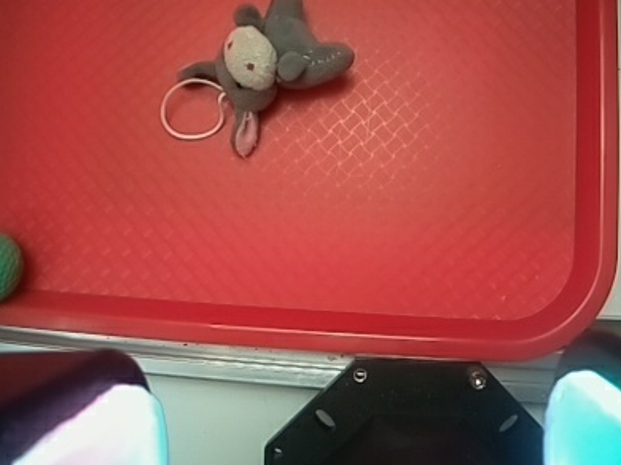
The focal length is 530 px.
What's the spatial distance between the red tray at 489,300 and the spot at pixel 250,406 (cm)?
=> 14.6 centimetres.
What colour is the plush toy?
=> Mostly grey
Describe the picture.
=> A grey plush toy with a ring attached lies on a red tray, with a round green object at the left edge and parts of a gripper at the bottom.
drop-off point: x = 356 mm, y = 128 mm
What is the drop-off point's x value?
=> 356 mm
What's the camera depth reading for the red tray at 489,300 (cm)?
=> 29.0 centimetres.
